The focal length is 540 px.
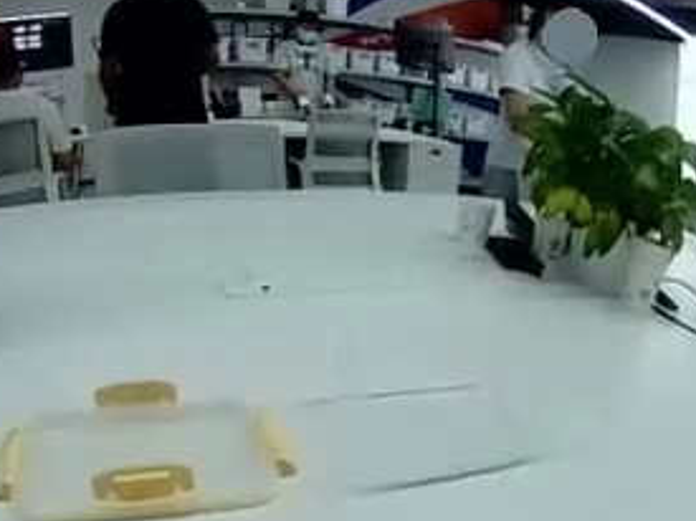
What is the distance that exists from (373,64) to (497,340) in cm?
547.0

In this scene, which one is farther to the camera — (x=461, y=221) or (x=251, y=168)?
(x=251, y=168)

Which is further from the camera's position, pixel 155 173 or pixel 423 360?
pixel 155 173

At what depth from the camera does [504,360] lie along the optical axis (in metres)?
0.55

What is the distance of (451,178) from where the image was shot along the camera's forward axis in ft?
11.93

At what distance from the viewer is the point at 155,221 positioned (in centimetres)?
91.2

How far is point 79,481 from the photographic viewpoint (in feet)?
0.96

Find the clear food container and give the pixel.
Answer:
(140,459)

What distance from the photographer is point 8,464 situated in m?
0.29

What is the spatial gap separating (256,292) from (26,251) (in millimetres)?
397

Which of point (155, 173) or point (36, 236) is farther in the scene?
point (155, 173)

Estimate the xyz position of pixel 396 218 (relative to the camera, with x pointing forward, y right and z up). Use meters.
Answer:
(1.089, 0.099, 0.086)

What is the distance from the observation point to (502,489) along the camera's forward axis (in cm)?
35.0

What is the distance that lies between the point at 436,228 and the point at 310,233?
27.6 centimetres

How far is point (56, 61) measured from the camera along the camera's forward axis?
2876mm

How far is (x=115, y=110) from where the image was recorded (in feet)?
7.92

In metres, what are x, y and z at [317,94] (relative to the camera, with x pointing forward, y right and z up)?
(4.607, -0.202, 1.467)

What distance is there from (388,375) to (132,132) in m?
0.92
